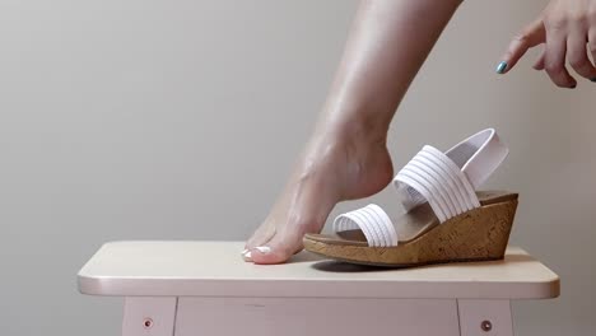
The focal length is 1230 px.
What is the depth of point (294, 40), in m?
1.844
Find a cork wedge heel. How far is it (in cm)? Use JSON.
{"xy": [431, 213], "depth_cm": 142.7}
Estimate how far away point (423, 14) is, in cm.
146.1
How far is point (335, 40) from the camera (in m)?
1.844
